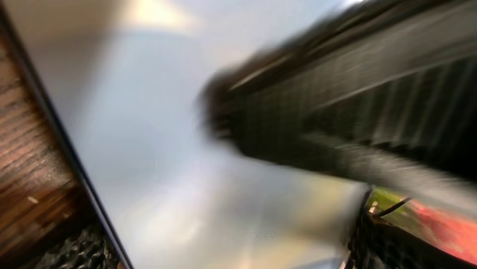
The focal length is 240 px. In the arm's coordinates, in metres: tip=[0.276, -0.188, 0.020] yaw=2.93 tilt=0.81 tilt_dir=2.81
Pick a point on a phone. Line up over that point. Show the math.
Phone: at (201, 208)
Going straight down, the gripper lands at: (200, 191)
Gap right in the image ≈ -0.001 m
Gap up in the image ≈ -0.009 m
Image right, in the arm's axes = (cos(yaw), sin(yaw)) = (cos(2.93), sin(2.93)) = (-0.978, 0.210)
Image up, in the arm's axes = (-sin(yaw), cos(yaw)) = (-0.210, -0.978)
Move = gap right · image right + gap up · image up = -0.001 · (-0.978, 0.210) + (-0.009) · (-0.210, -0.978) = (0.003, 0.009) m
New position = tip + move = (0.276, -0.188) + (0.003, 0.009) = (0.279, -0.179) m
Length of the move = √(0.003² + 0.009²) = 0.009 m
Lined up already (within 0.02 m)? 0.009 < 0.02, so yes
